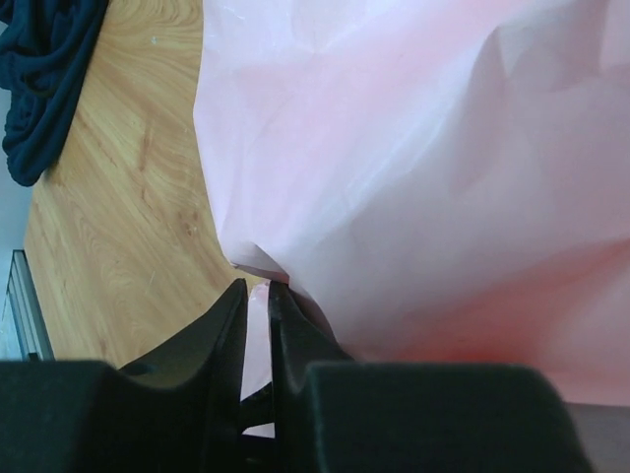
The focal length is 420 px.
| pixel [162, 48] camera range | 11.2 in |
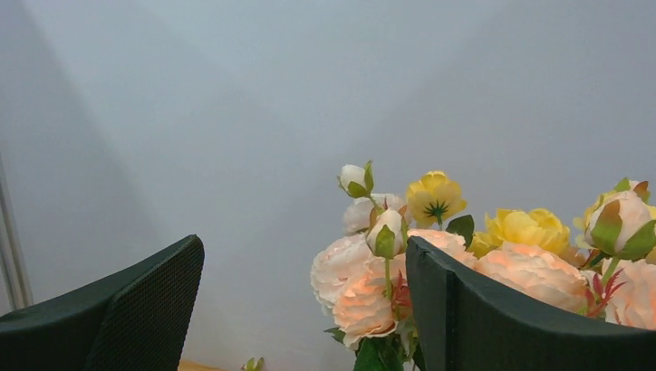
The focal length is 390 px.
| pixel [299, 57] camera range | 21.5 in |
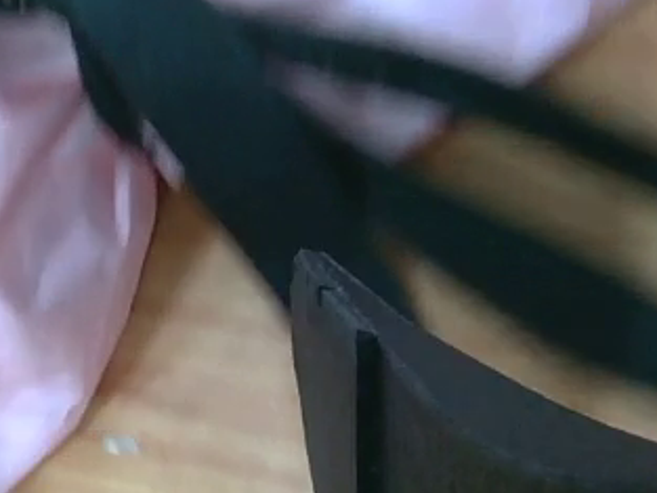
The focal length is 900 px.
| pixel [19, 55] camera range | 6.8 in |
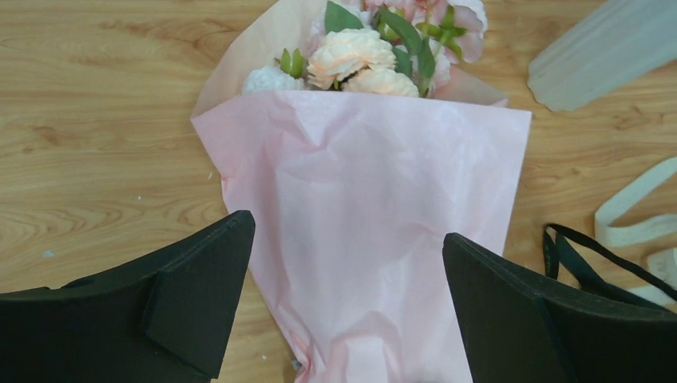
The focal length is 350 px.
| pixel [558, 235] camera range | 15.3 in |
